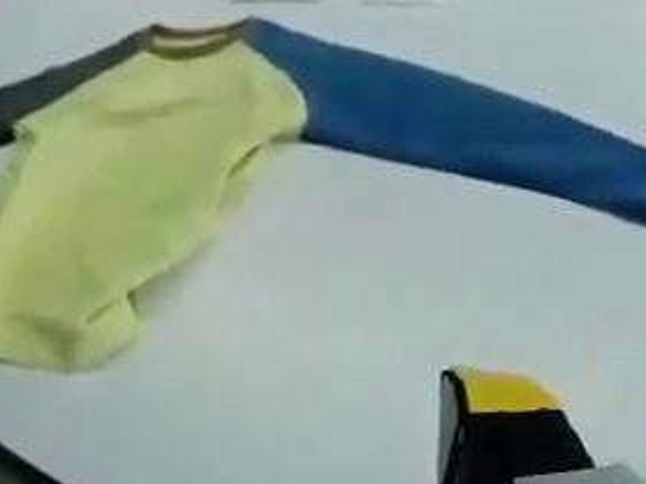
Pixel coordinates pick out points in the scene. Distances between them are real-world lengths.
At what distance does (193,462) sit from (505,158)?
293 mm

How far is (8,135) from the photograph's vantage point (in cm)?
43.7

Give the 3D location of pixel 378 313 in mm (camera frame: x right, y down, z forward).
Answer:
(34, 42, 288)

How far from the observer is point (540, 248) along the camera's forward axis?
304 mm

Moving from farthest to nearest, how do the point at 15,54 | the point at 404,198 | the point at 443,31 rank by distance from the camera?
the point at 15,54 → the point at 443,31 → the point at 404,198

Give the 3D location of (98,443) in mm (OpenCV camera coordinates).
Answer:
(-118, 120, 242)

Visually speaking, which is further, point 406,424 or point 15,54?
point 15,54

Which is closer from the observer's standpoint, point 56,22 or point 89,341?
point 89,341

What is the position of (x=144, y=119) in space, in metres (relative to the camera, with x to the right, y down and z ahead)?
(-0.163, -0.113, 0.420)

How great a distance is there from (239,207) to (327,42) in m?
0.24

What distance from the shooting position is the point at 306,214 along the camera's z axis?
34.1cm

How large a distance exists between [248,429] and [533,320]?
0.563ft

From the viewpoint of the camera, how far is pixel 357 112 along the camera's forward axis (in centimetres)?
40.3

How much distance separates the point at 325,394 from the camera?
25.8cm

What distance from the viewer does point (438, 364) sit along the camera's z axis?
0.866 feet

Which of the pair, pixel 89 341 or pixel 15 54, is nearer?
pixel 89 341

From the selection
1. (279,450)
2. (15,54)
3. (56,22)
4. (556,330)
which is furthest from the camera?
(56,22)

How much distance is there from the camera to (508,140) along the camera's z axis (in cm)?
36.6

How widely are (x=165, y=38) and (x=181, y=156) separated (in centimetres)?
23.2

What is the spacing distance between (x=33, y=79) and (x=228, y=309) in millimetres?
439

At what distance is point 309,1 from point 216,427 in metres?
0.51

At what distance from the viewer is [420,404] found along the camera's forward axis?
0.25 m

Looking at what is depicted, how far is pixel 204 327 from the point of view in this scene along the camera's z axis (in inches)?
11.41
